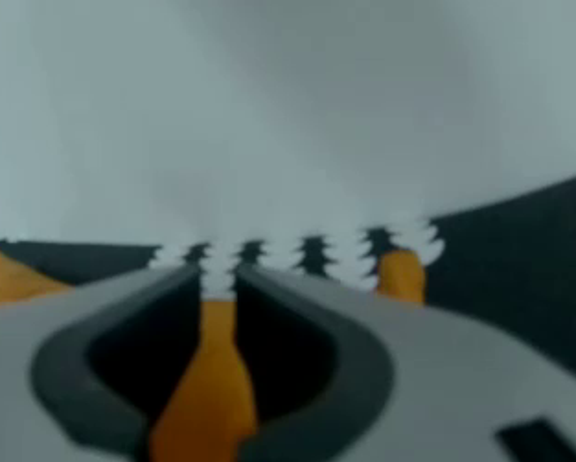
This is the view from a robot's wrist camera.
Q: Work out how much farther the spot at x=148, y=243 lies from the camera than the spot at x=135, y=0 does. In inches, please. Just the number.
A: 6.2
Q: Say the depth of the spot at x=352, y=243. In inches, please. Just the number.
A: 11.7
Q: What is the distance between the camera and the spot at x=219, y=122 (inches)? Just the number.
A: 10.7
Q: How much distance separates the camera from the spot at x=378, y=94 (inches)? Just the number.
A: 9.7
